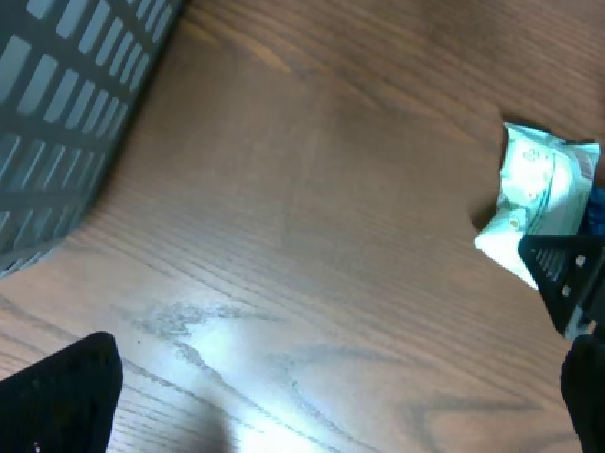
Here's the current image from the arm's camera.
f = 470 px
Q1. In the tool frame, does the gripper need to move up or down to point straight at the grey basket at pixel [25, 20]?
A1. It's up.

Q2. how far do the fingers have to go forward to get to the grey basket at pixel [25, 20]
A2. Around 11.6 centimetres to go.

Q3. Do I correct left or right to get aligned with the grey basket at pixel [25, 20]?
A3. Left!

